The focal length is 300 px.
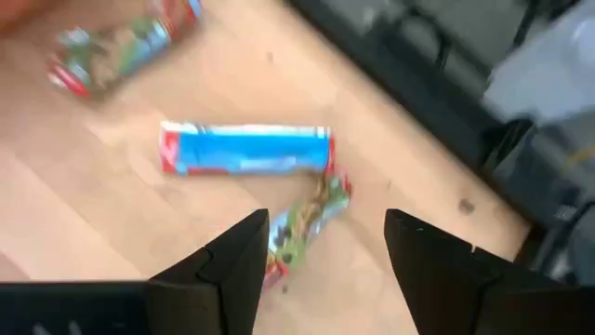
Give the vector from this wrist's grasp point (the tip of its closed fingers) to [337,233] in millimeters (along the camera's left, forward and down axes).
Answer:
(-20, 135, 32)

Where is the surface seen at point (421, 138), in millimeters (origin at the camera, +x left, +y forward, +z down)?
(-114, 280, -30)

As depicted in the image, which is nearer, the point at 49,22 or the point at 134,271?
the point at 134,271

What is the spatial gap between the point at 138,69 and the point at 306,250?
0.652 ft

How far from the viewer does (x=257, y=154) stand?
22.2cm

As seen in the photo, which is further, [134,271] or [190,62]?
[190,62]

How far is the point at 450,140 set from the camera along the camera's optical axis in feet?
0.915

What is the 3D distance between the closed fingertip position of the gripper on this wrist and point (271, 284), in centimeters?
12.7

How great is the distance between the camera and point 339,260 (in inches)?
9.43

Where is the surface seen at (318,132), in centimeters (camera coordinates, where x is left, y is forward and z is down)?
(-1.4, 23.1, -2.9)

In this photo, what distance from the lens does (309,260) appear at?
0.234 m

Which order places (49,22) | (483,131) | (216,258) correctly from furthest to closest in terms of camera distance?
1. (483,131)
2. (49,22)
3. (216,258)

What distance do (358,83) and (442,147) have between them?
10.0cm

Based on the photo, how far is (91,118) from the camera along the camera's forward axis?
0.226 meters

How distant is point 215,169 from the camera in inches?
8.83

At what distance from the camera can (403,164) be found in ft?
0.886

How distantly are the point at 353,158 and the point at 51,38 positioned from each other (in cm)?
26.0

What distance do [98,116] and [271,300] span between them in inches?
7.51

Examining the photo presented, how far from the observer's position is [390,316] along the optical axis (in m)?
0.238

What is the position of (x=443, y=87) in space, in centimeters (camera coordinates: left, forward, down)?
(-13.6, 28.1, -7.7)

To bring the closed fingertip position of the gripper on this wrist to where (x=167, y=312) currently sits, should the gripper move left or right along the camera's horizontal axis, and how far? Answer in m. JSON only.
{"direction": "left", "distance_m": 0.028}

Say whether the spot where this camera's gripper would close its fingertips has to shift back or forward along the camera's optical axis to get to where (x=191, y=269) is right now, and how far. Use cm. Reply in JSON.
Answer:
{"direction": "back", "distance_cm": 4.7}

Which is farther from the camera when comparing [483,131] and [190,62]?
[483,131]

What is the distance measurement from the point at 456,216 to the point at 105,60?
315 millimetres

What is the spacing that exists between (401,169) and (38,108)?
0.959ft

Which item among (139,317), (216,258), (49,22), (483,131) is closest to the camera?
(139,317)

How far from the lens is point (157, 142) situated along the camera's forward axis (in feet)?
0.758
